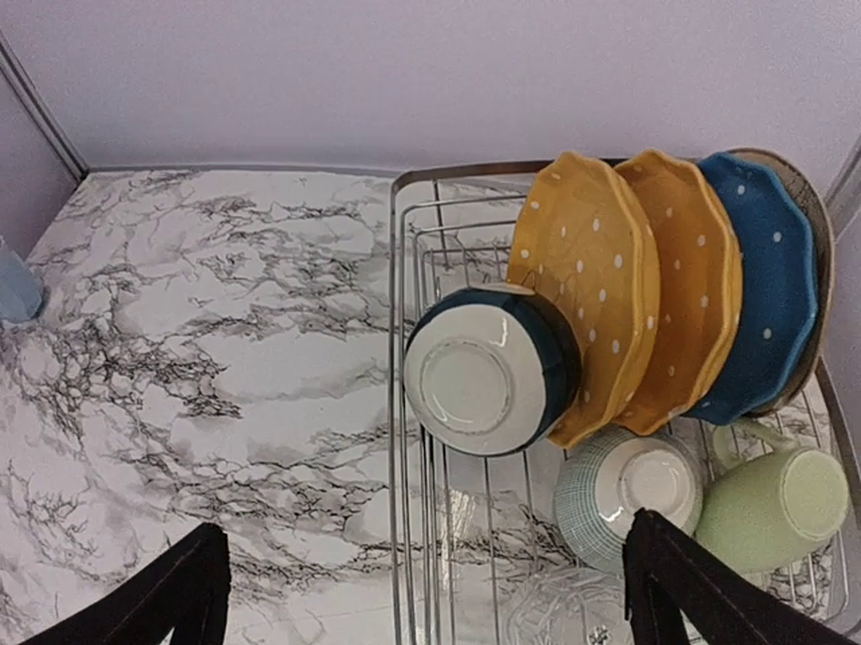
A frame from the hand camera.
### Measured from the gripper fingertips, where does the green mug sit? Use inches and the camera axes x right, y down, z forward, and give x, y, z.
[7.9, 2.1, 3.9]

